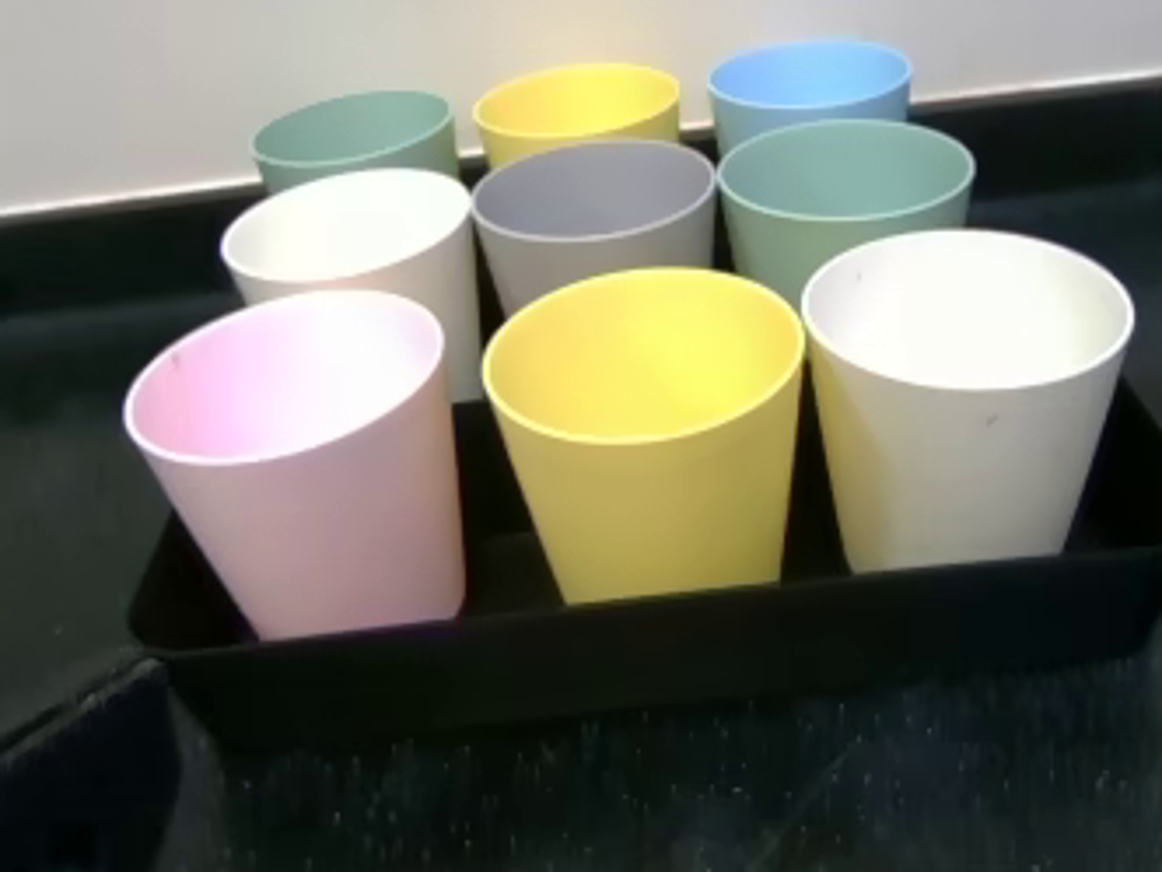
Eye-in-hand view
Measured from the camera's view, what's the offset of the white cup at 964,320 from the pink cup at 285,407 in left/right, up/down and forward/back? right by 179 mm, up by 23 mm, back by 8 mm
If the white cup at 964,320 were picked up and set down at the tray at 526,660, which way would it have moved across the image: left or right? left
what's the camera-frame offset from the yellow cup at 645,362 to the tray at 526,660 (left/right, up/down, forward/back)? left by 28 mm, down by 72 mm, back by 27 mm
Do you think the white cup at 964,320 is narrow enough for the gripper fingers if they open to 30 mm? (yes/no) no
